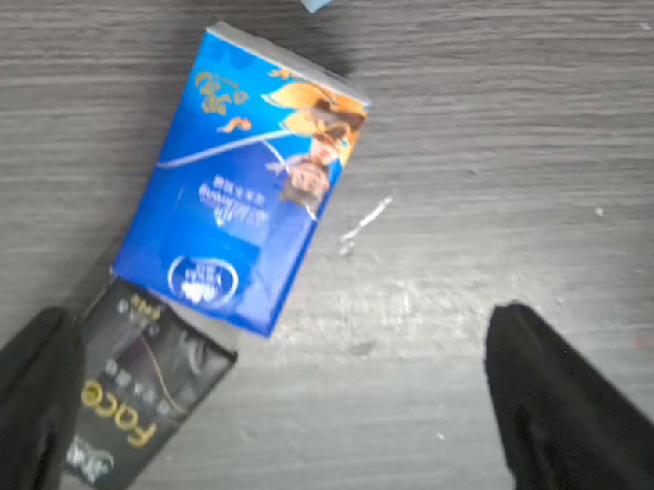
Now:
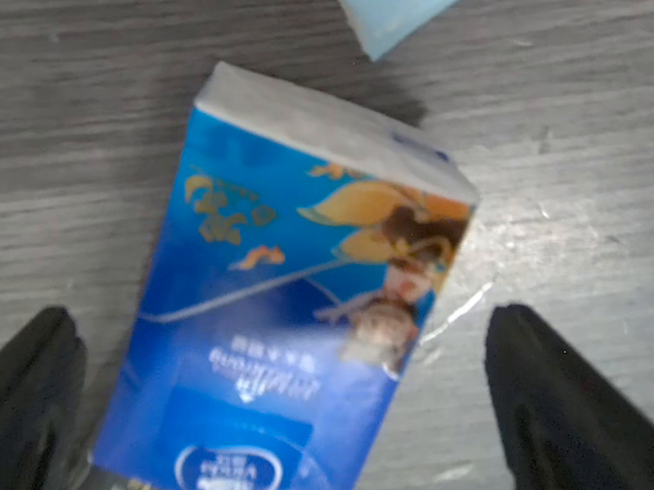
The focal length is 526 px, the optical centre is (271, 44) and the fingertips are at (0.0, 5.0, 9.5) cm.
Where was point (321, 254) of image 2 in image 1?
[273, 126]
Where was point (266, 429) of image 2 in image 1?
[230, 247]
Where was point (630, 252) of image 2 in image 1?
[484, 184]
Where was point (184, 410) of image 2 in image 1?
[178, 229]
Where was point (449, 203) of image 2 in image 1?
[350, 102]
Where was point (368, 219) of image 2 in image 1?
[302, 105]
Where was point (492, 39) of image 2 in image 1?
[393, 24]
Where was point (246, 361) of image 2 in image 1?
[221, 195]
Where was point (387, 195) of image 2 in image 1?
[314, 92]
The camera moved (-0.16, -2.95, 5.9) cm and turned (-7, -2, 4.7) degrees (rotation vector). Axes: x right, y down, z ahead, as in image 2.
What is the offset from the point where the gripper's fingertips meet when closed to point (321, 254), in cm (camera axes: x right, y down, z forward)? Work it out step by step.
Same point in image 1: (273, 126)
Lens distortion: small
Without the rotation = (273, 126) rotated by (7, 2, -4.7) degrees = (295, 60)
Disparity in y = 60 - 254 = -194 px
Pixels from centre = 60 - 44 = 16 px
Depth = (focal length * move down - pixels from centre * move ahead) / disparity = (526 * (-2.95) - 16 * 5.9) / (-194) = (-1551.7 - 94.4) / (-194) = -1646.1 / (-194) = 8.5 cm
Right of the camera ≈ 0.8 cm
Down from the camera ≈ 3.2 cm
Offset = (right, down, depth) - fingertips = (0.8, 3.2, 8.5) - (0.0, 5.0, 9.5) = (0.8, -1.8, -1.0) cm
Between the fingers? no
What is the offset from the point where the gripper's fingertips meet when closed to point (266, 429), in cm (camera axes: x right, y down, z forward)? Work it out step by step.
Same point in image 1: (230, 247)
Lens distortion: small
Without the rotation = (230, 247) rotated by (7, 2, -4.7) degrees = (263, 178)
Disparity in y = 178 - 429 = -251 px
Pixels from centre = 178 - 44 = 134 px
Depth = (focal length * move down - pixels from centre * move ahead) / disparity = (526 * (-2.95) - 134 * 5.9) / (-251) = (-1551.7 - 790.6) / (-251) = -2342.3 / (-251) = 9.3 cm
Right of the camera ≈ -0.1 cm
Down from the camera ≈ 6.4 cm
Offset = (right, down, depth) - fingertips = (-0.1, 6.4, 9.3) - (0.0, 5.0, 9.5) = (-0.1, 1.4, -0.2) cm
Between the fingers? maybe
